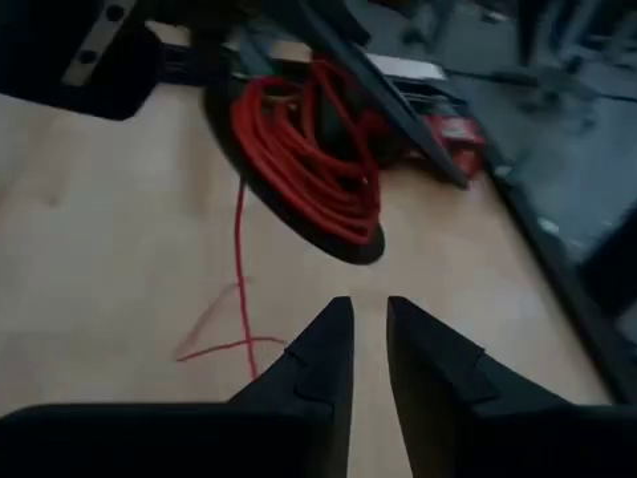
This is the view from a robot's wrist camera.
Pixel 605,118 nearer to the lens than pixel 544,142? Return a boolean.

false

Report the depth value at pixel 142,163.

Around 17.6 in.

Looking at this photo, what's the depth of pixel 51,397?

Close to 11.0 in.

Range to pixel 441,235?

Estimated at 18.0 in.

